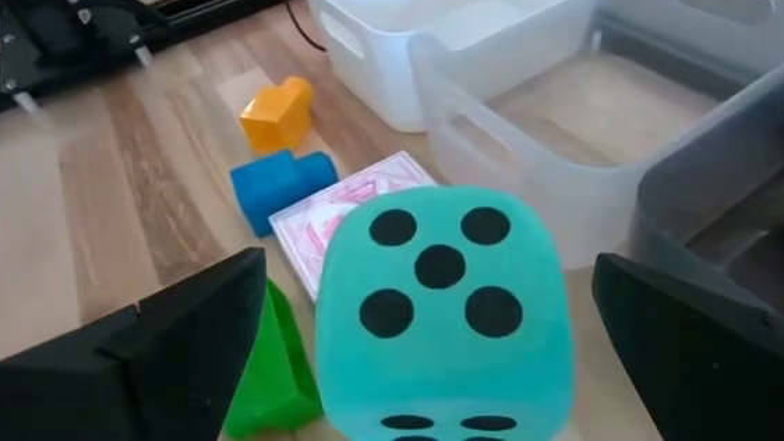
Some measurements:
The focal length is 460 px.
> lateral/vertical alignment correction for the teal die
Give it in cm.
Slide 0 cm to the right and 3 cm down.
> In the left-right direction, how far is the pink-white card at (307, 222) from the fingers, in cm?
Something like 6 cm to the left.
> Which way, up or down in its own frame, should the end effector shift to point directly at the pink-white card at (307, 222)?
For pointing at the pink-white card at (307, 222), the required vertical shift in the gripper's own frame is down.
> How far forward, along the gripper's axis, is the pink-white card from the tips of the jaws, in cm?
That'd be 13 cm.
